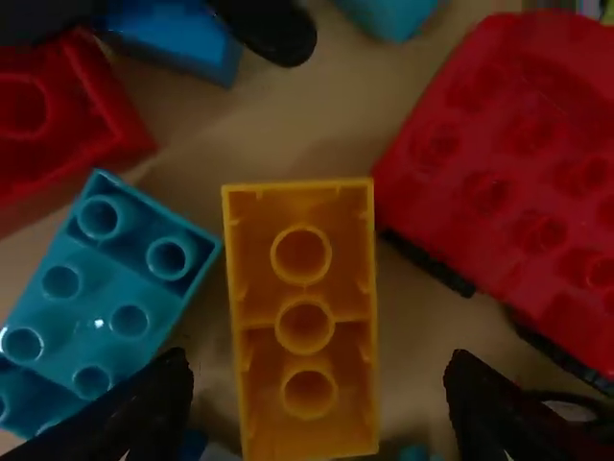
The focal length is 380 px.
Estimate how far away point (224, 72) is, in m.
0.086
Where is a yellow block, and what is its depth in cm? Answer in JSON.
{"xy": [301, 245], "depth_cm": 8.7}
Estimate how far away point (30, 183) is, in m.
0.077
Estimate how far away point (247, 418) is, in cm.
8.5
